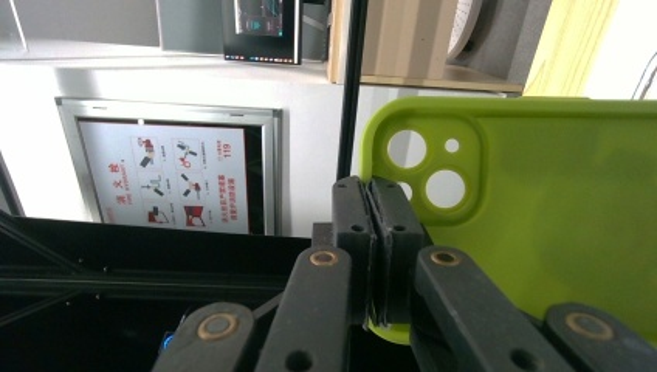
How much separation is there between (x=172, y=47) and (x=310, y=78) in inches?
35.14

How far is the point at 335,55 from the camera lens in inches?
46.71

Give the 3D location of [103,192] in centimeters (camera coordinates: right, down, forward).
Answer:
(-90.6, 2.9, 133.3)

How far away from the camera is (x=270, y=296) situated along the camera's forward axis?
3.906ft

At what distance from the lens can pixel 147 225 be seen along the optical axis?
1398 mm

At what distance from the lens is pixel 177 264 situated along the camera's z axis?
3.966ft

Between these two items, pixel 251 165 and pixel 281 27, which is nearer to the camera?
pixel 251 165

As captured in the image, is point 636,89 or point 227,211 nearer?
point 636,89

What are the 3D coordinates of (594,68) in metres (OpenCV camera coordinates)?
(0.180, -0.080, 0.227)

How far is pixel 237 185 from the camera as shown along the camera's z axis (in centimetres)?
133.7

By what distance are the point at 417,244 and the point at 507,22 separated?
1662mm

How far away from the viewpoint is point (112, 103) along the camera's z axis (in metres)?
1.188

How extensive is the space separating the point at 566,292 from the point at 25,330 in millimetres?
1526

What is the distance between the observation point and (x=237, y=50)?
1.542 m

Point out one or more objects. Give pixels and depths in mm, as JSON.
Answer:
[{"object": "green phone case", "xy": [541, 225], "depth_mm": 96}]

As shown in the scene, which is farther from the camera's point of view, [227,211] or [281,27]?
[281,27]

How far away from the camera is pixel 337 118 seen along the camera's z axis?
1.247m

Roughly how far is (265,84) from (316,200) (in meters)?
0.497
